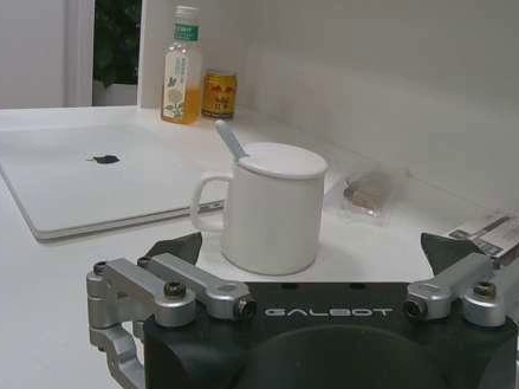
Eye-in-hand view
Tell me the width of the yellow drink bottle in the real world. [millimeters] Digits only.
=> 65
As seen in the photo, which lies farther from the camera: the white lidded mug or the yellow drink bottle?
=> yellow drink bottle
How long does the yellow drink bottle measure from end to end (millimeters)? Digits only.
=> 203
